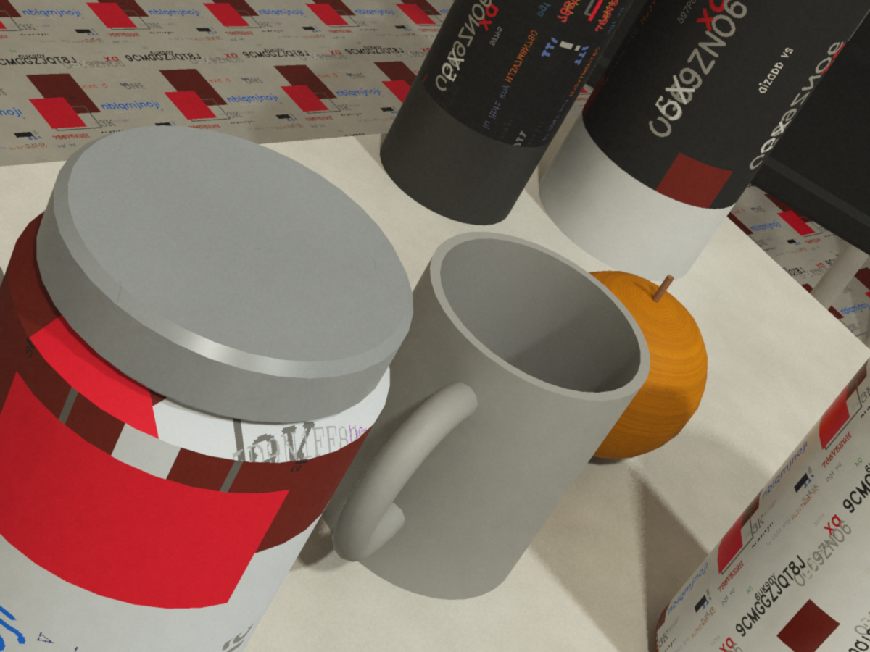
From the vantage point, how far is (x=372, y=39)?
85.59 inches

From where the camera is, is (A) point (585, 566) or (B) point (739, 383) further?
(B) point (739, 383)

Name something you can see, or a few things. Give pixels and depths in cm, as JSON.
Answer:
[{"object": "mug", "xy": [488, 414], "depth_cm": 38.5}]

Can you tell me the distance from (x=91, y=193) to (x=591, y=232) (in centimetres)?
37.3

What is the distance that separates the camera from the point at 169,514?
0.26 metres

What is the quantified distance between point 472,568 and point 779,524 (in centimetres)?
8.6

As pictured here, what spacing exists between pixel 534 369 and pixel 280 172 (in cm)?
17.2

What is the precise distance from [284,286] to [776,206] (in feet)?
7.12

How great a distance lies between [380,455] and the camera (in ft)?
1.20

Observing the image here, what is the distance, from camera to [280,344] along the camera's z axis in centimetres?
25.2

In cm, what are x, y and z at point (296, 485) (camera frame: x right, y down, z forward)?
(-2.5, 2.9, 26.9)

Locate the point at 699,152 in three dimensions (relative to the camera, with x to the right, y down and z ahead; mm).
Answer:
(104, -68, 583)

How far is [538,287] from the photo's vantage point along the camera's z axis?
1.432 ft

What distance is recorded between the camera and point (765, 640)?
1.334 ft

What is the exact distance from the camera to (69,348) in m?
0.26

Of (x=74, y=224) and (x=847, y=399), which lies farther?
(x=847, y=399)

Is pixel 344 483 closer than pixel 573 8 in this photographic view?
Yes

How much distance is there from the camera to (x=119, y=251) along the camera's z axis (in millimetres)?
253
